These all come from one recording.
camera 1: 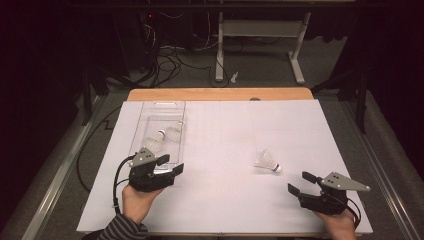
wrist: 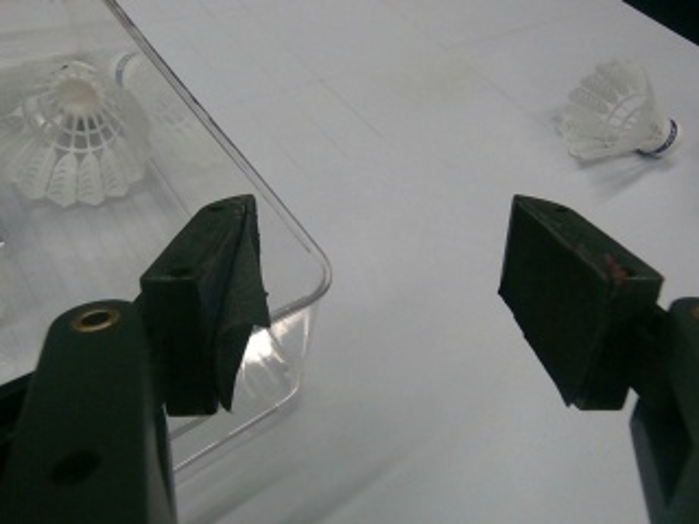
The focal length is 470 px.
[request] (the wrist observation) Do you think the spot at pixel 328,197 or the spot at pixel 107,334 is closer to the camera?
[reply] The spot at pixel 107,334.
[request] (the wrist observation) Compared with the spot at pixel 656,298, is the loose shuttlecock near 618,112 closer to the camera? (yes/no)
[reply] No.
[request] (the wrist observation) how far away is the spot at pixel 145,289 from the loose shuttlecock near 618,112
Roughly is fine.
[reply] 341 millimetres.
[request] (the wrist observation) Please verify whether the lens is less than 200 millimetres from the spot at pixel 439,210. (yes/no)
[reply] No.
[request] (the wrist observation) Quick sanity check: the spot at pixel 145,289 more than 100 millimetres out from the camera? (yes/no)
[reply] No.
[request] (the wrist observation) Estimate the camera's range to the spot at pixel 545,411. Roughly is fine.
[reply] 195 millimetres.
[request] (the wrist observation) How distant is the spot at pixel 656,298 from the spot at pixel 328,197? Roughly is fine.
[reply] 188 millimetres.
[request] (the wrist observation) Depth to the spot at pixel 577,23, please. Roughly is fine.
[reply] 455 millimetres.
